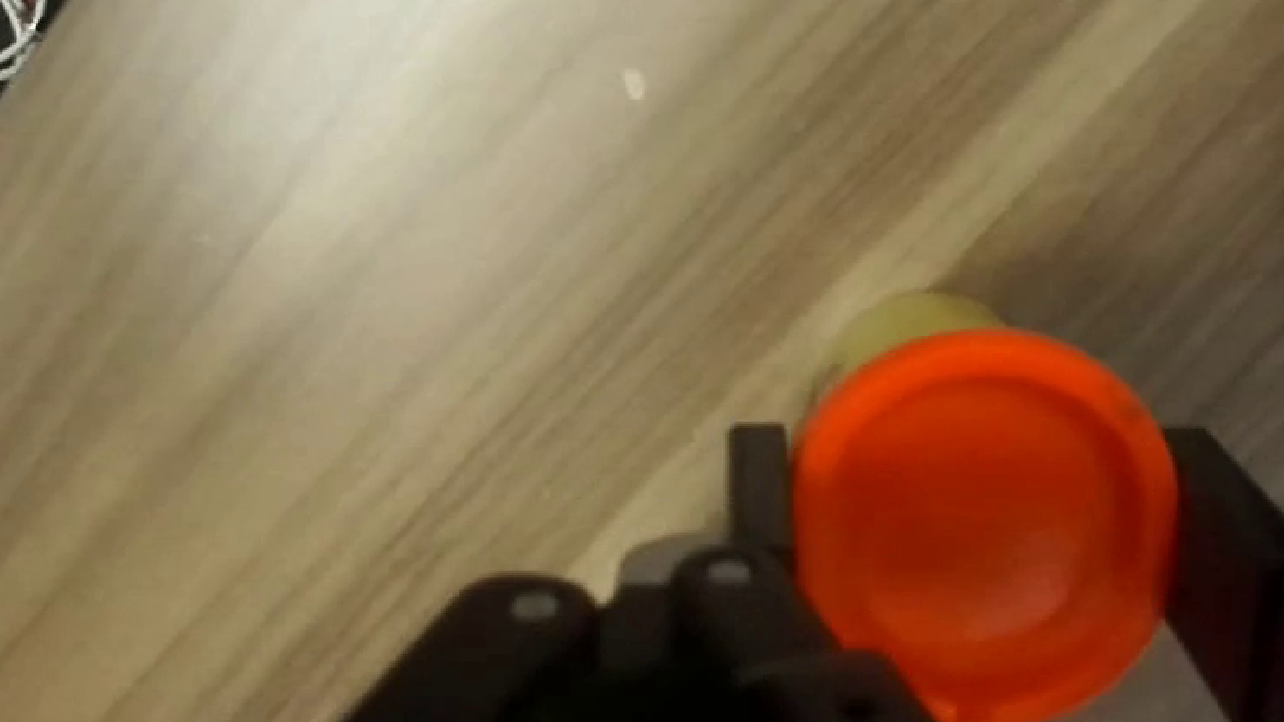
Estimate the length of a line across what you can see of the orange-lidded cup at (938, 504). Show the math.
Real size: about 5.0 cm
Edges: (798, 441), (1162, 605)
Size in the image = sqrt((1162 - 798)^2 + (605 - 441)^2) = 399 px
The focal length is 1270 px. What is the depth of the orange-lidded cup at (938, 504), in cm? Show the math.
Distance from the camera = focal length * real size / size in the image = 1270 * 5.0 / 399 = 15.9 cm
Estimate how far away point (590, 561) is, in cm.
21.8
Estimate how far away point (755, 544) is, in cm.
13.0
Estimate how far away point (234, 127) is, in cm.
19.9
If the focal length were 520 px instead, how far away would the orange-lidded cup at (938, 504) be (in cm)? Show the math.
Distance from the camera = focal length * real size / size in the image = 520 * 5.0 / 399 = 6.5 cm
